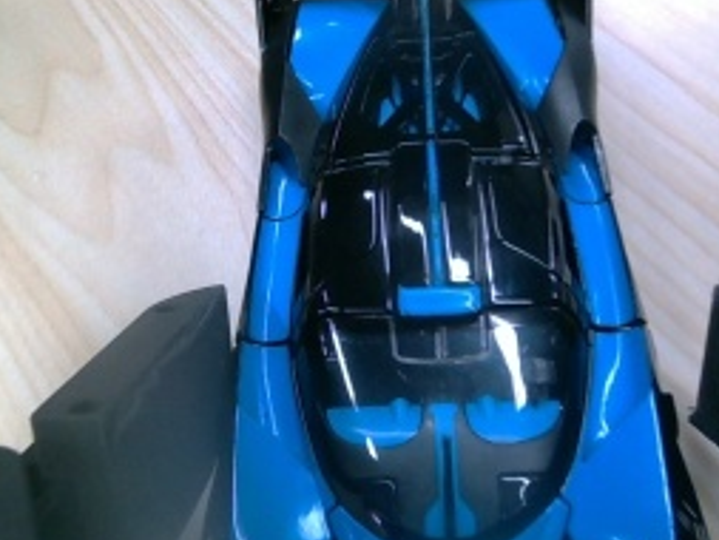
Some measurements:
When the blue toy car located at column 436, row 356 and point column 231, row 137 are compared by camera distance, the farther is point column 231, row 137.
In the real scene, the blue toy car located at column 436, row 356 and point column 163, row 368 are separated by 3 centimeters, point to point.
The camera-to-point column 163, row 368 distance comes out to 7 centimeters.
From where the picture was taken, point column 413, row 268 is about 8 centimeters away.
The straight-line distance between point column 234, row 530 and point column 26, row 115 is 13 centimeters.
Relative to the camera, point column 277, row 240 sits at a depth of 9 centimeters.
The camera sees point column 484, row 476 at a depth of 8 centimeters.
